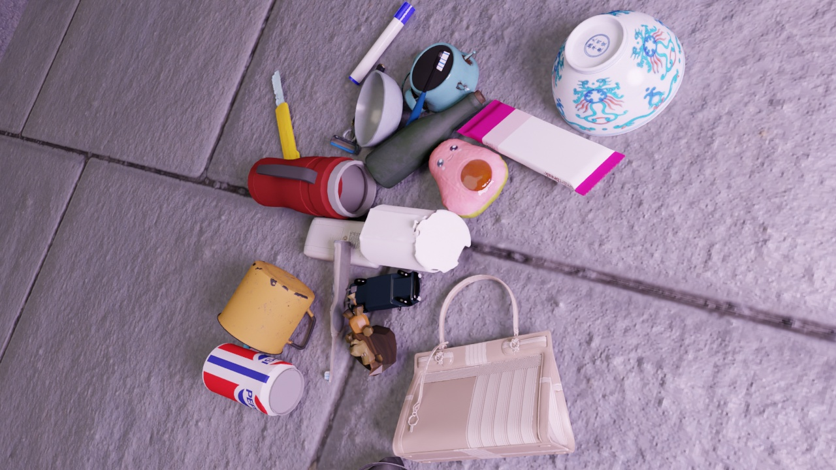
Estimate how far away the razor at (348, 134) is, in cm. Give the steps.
Edge pixels: (385, 68), (334, 147)
Physical size across the line of sight ≈ 13.9 cm
Apparent size = √((385 − 334)² + (147 − 68)²) = 94 px
Focal length ≈ 600 px
Distance from the camera = focal length × physical size ÷ apparent size = 600 × 13.9 ÷ 94 = 88.7 cm
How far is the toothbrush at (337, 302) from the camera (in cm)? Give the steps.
Edge pixels: (343, 240), (332, 380)
Physical size across the line of sight ≈ 18.5 cm
Apparent size = √((343 − 332)² + (380 − 240)²) = 140 px
Distance from the camera = focal length × physical size ÷ apparent size = 600 × 18.5 ÷ 140 = 79.3 cm
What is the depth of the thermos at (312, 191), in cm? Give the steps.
Edge pixels: (248, 187), (376, 187)
Physical size across the line of sight ≈ 18.3 cm
Apparent size = 376 − 248 = 128 px
Distance from the camera = focal length × physical size ÷ apparent size = 600 × 18.3 ÷ 128 = 85.8 cm
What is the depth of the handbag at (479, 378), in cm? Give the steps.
Edge pixels: (483, 275), (483, 459)
Physical size across the line of sight ≈ 19.9 cm
Apparent size = 459 − 275 = 184 px
Distance from the camera = focal length × physical size ÷ apparent size = 600 × 19.9 ÷ 184 = 64.9 cm
